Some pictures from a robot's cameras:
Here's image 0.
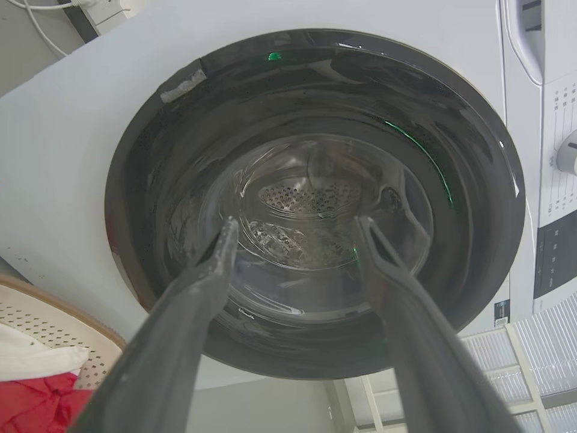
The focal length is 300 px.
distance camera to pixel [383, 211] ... 41.1 centimetres.
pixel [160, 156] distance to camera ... 31.9 centimetres.
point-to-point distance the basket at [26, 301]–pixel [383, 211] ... 49.9 centimetres.
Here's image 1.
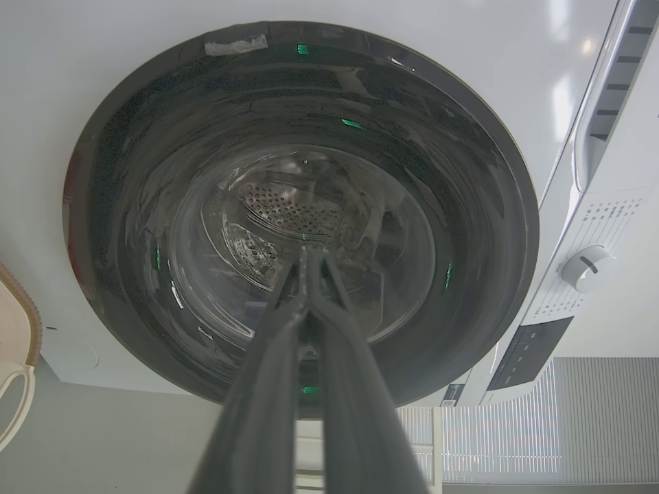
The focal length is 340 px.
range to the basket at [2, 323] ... 41.1 centimetres.
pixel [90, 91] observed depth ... 29.9 centimetres.
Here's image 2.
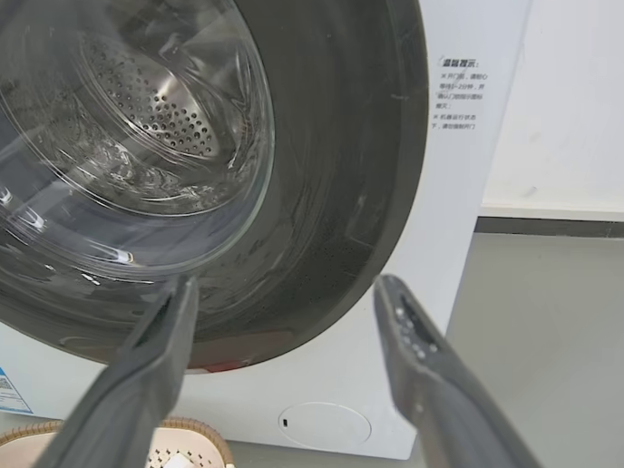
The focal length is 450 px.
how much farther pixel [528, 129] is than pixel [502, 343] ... 12.7 centimetres.
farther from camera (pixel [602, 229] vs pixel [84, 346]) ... Pixel [602, 229].
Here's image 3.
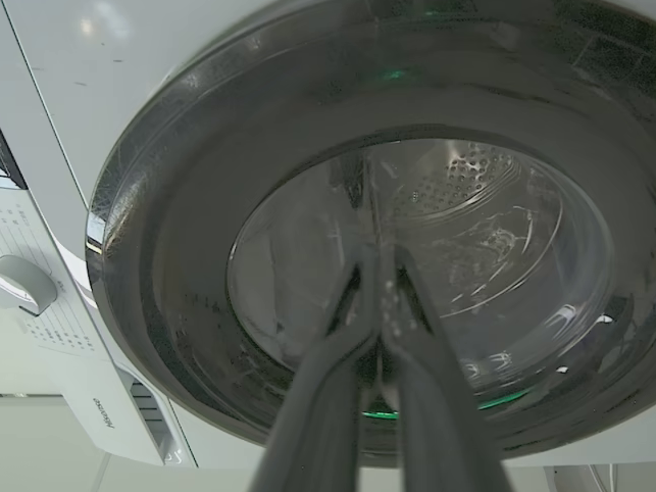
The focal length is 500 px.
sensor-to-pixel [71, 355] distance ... 52.0 centimetres.
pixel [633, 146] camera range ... 28.7 centimetres.
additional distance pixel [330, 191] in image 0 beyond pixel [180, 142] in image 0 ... 10.4 centimetres.
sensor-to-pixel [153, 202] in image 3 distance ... 32.5 centimetres.
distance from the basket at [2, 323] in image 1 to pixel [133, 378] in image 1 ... 23.4 centimetres.
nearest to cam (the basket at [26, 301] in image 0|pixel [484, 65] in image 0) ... Pixel [484, 65] in image 0.
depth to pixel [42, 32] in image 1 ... 27.3 centimetres.
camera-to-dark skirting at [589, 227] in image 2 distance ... 104.0 centimetres.
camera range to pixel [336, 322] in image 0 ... 47.6 centimetres.
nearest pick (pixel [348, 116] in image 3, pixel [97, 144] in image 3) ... Pixel [348, 116] in image 3.
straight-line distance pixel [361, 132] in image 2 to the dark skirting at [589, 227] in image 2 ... 95.3 centimetres.
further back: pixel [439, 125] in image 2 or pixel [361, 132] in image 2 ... Pixel [439, 125] in image 2.
